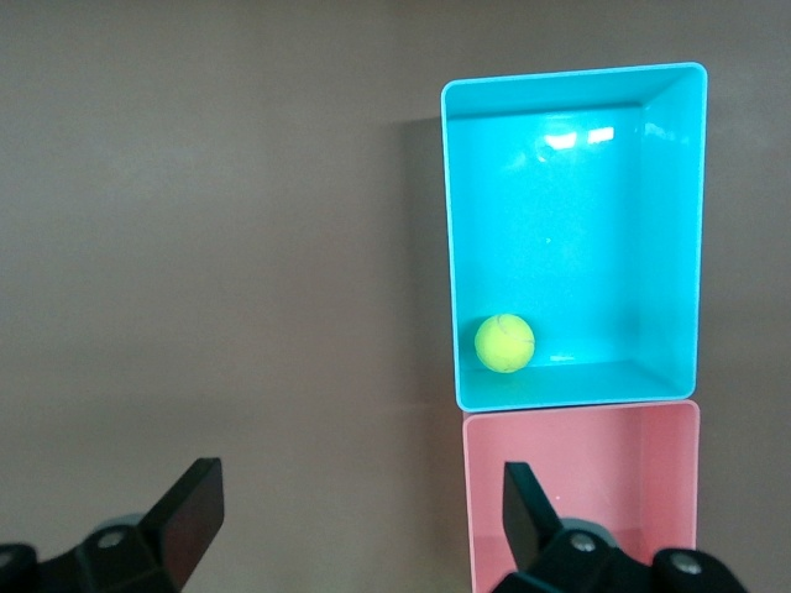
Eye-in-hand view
**Measure how far the blue bin at <575, 167> and the yellow-green tennis ball at <503, 339> are from each other. Measure in mm. Just the number.**
213

**How about the yellow-green tennis ball, does it exceed 37 mm across? Answer yes or no.**
yes

**Would you mind estimating how wide the blue bin is in mm? Just the number.**
252

